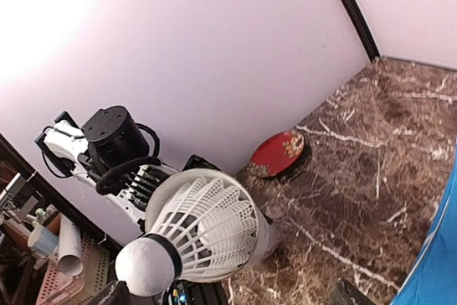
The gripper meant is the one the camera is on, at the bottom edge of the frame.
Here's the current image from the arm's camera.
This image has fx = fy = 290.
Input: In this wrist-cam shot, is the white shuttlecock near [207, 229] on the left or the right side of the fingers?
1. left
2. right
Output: 1
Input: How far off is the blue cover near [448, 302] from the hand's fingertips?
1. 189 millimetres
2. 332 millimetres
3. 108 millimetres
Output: 2
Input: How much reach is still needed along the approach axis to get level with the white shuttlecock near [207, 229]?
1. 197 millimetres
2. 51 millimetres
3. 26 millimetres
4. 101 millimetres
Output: 2
